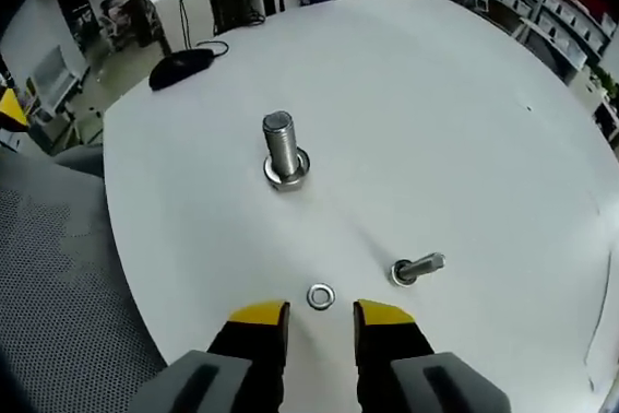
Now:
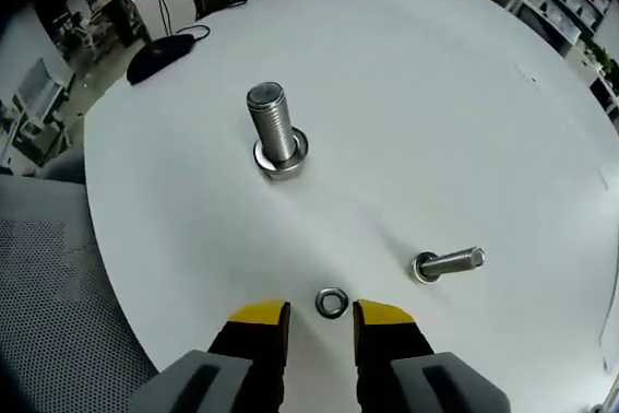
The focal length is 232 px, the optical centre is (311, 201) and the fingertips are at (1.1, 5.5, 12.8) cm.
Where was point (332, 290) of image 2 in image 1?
[321, 286]
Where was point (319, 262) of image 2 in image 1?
[313, 266]
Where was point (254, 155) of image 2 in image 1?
[264, 169]
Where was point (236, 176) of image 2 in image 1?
[247, 185]
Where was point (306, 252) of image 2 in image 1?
[302, 257]
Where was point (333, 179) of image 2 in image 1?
[329, 194]
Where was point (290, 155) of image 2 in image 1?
[294, 171]
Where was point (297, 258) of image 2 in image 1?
[294, 259]
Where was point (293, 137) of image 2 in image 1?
[297, 156]
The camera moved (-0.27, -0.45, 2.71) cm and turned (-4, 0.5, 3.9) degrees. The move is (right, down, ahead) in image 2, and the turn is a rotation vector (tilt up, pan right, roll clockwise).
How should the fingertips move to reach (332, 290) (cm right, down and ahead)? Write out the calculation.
Same point in image 1: (321, 286)
Lens distortion: small
With the camera's turn undone = (321, 286) rotated by (4, -0.5, -3.9) degrees = (324, 267)
Disparity in y = 267 - 290 = -23 px
Pixels from centre = 267 - 201 = 66 px
Depth = (focal length * move down - pixels from centre * move ahead) / disparity = (232 * (-0.45) - 66 * 2.71) / (-23) = (-104.4 - 178.86) / (-23) = -283.26 / (-23) = 12.3 cm
Right of the camera: about 1.2 cm
Down from the camera: about 5.1 cm
Offset = (right, down, depth) - fingertips = (1.2, 5.1, 12.3) - (1.1, 5.5, 12.8) = (0.1, -0.4, -0.5) cm
Would closing now pinch that exact spot? yes
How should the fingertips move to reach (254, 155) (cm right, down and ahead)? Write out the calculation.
Same point in image 1: (264, 169)
Lens distortion: small
With the camera's turn undone = (264, 169) rotated by (4, -0.5, -3.9) degrees = (259, 156)
Disparity in x = 259 - 254 = 5 px, too small to triangulate
Estimated depth: about 14.8 cm
Right of the camera = (x - centre x) * depth / focal length = (254 - 311) * 14.8 / 232 = -3.6 cm
Down from the camera = (y - centre y) * depth / focal length = (155 - 201) * 14.8 / 232 = -2.9 cm
Offset = (right, down, depth) - fingertips = (-3.6, -2.9, 14.8) - (1.1, 5.5, 12.8) = (-4.7, -8.4, 2.0) cm
Would closing now pinch that exact spot? no
